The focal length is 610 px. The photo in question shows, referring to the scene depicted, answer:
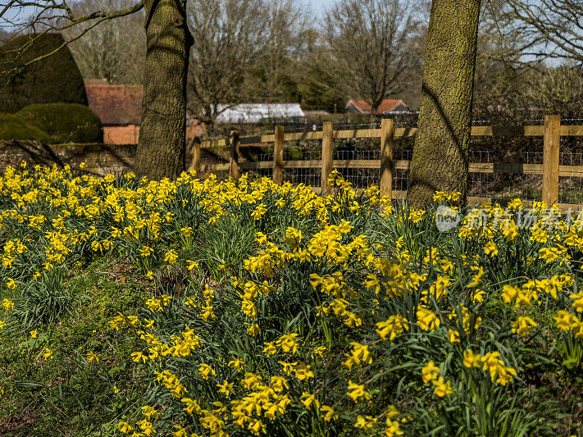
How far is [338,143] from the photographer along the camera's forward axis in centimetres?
1572

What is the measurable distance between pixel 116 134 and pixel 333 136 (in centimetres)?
2960

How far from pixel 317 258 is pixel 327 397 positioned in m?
1.21

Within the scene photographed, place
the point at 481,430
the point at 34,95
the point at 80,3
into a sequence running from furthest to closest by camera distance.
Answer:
the point at 80,3 → the point at 34,95 → the point at 481,430

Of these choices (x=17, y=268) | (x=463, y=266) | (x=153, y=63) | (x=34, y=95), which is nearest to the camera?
(x=463, y=266)

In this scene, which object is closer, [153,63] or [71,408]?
[71,408]

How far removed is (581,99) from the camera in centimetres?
1274

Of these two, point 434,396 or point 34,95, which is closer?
point 434,396

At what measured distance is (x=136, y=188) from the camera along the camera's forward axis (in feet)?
28.5

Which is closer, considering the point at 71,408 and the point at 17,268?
the point at 71,408

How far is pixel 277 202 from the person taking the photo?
650 cm

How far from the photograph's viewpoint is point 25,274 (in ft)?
22.9

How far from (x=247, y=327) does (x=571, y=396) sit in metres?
2.07

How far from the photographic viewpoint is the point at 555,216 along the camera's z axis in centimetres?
580

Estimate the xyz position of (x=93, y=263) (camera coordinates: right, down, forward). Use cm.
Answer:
(-220, 50, 675)

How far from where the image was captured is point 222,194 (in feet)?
22.4

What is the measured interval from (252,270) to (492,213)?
262cm

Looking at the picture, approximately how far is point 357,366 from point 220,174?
37.6 ft

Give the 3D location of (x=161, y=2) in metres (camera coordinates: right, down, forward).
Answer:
(-1.99, -3.30, 9.25)

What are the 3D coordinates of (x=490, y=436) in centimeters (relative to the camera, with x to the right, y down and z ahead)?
(93, 101, 282)

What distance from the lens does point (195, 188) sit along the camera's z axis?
766cm

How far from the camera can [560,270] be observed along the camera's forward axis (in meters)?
4.40

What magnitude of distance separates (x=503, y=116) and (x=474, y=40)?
7.33 metres
